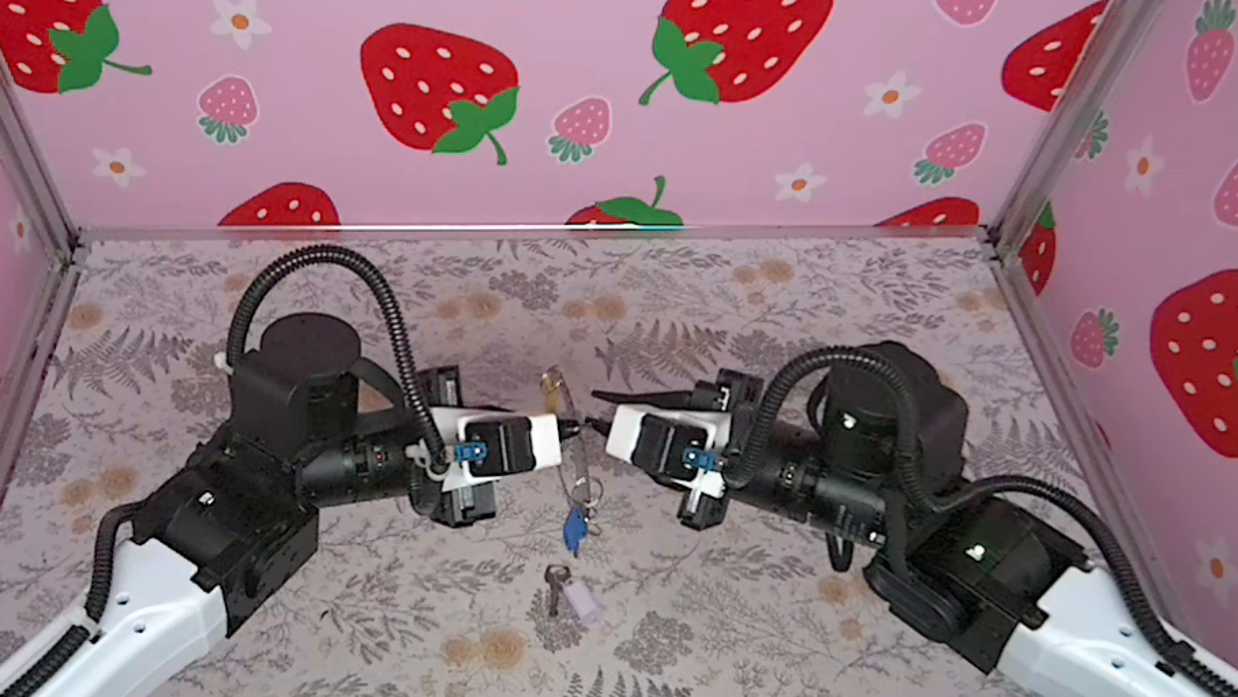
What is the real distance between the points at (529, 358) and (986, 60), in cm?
59.7
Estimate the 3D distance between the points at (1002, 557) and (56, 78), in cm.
103.2
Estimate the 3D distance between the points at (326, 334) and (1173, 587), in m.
0.923
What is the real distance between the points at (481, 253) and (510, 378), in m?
0.194
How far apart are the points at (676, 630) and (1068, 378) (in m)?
0.604
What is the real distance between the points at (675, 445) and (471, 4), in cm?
64.6
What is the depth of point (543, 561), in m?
0.962
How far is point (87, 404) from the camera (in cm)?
108.5
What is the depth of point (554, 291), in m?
1.188
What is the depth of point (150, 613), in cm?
50.0
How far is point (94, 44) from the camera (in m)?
1.070
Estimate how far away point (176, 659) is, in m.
0.518
